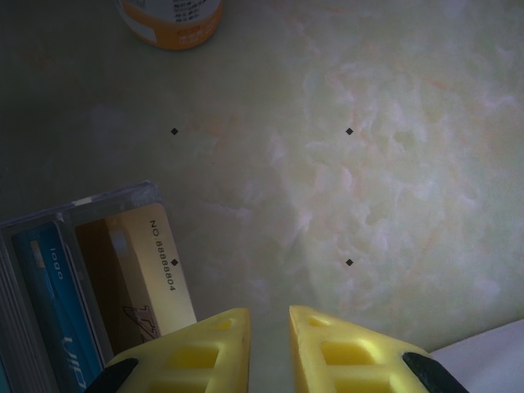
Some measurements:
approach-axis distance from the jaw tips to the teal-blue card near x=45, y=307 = 1.1 in
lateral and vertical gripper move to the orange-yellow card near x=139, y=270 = 1.8 in left, 0.0 in up
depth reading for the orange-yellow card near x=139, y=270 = 4.4 in
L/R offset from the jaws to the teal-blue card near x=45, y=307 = 3.5 in left
